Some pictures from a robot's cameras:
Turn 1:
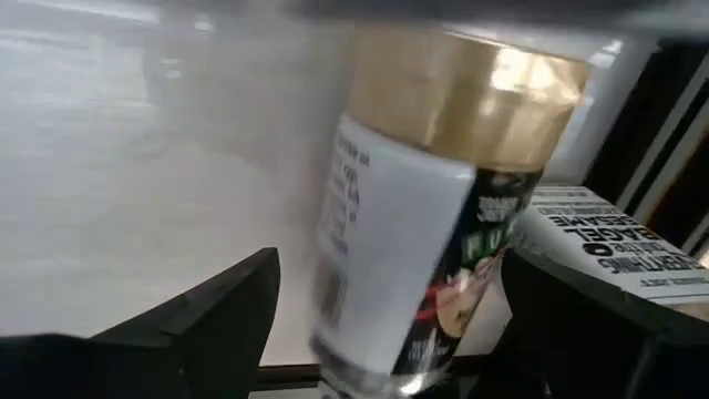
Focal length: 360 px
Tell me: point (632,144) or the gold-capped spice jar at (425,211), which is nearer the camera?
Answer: gold-capped spice jar at (425,211)
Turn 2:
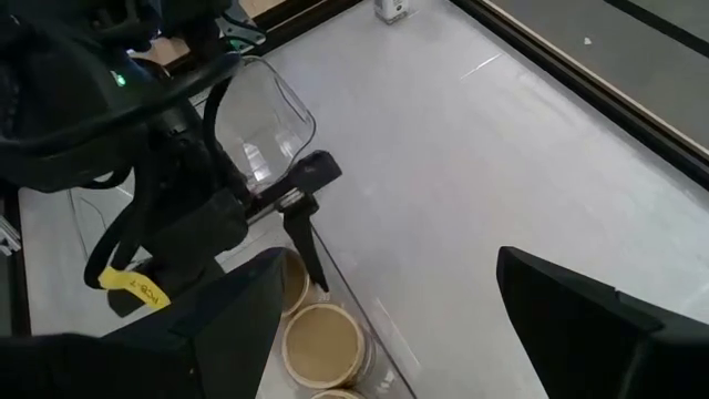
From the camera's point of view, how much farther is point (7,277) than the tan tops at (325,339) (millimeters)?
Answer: 199
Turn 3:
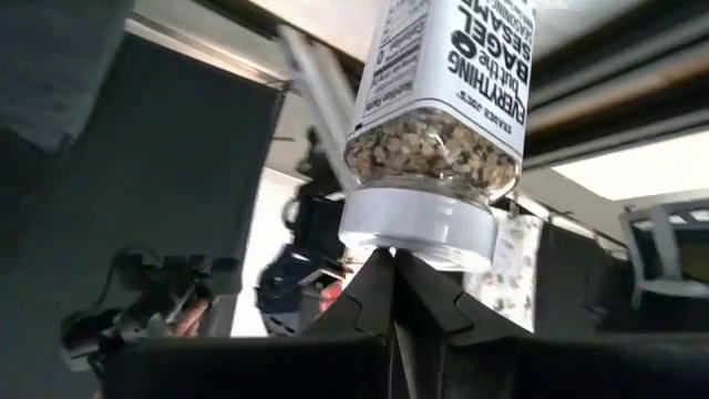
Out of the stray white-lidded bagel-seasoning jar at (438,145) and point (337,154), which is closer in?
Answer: stray white-lidded bagel-seasoning jar at (438,145)
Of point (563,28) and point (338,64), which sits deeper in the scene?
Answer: point (338,64)
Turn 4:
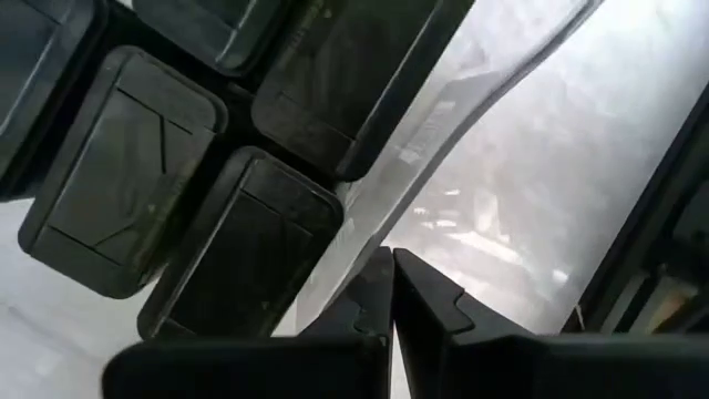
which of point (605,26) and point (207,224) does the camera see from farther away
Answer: point (605,26)
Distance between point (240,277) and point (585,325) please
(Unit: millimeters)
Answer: 169
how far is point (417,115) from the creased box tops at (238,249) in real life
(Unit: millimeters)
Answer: 113
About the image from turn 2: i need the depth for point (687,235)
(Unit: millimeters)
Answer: 356
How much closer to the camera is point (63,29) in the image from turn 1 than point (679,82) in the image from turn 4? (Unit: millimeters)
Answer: 61
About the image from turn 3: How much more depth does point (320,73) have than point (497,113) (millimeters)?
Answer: 98
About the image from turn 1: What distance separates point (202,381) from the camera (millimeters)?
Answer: 65
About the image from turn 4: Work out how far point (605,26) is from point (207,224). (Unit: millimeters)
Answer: 184
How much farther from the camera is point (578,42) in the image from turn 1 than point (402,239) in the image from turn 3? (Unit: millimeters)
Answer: 34
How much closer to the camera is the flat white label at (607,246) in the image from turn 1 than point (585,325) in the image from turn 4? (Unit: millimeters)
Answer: 55
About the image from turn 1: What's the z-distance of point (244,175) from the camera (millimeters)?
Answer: 134
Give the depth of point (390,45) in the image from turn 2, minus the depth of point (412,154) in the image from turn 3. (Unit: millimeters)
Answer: 452
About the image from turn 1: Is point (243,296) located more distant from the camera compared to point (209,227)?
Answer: No
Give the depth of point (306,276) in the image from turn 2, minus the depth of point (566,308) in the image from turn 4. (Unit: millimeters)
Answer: 109
